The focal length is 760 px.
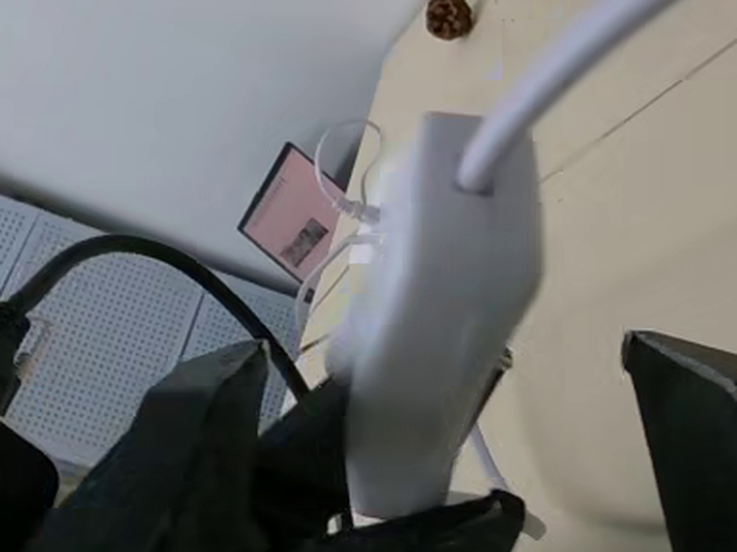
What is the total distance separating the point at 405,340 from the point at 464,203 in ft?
0.053

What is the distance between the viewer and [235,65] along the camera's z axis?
3.023ft

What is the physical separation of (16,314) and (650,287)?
19.3 cm

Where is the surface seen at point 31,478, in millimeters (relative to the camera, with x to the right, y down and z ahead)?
(-71, 43, 158)

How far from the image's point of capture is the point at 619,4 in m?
0.065

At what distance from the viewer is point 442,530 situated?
3.50 inches

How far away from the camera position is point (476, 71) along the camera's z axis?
0.533 metres

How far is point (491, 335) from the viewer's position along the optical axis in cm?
8.0

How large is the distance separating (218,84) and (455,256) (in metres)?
0.933

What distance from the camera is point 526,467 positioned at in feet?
0.922

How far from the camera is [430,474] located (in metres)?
0.096

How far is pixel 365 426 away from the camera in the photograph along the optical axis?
0.309 ft

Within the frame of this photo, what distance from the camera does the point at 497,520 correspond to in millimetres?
87

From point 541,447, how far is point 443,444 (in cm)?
19.6

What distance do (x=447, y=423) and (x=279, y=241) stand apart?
1053 millimetres

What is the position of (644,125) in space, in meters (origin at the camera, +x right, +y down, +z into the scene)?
(0.108, -0.059, 0.294)

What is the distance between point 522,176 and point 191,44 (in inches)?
35.30

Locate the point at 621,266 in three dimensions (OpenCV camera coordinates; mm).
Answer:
(92, -3, 272)
